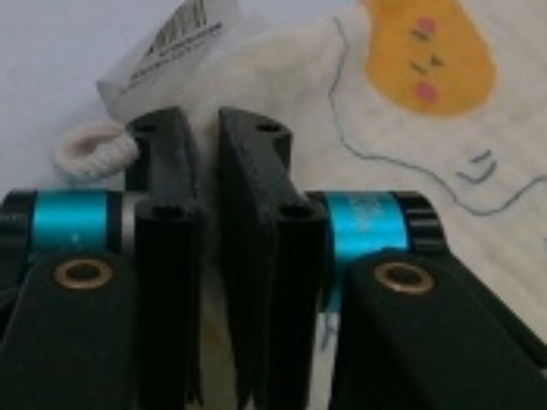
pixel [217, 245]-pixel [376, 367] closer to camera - pixel [376, 367]
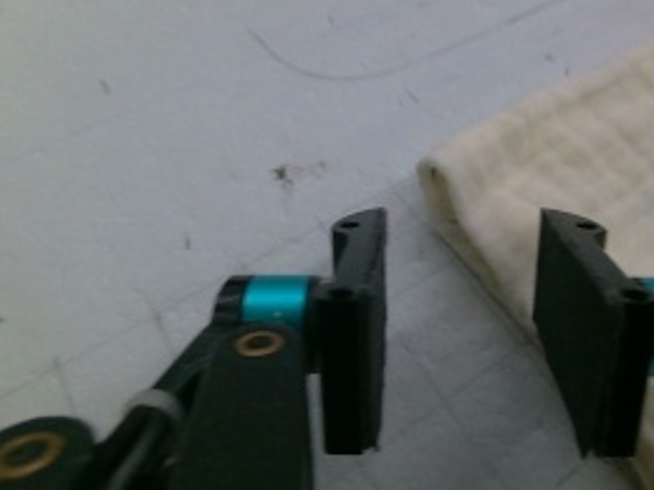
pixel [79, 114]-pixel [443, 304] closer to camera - pixel [443, 304]
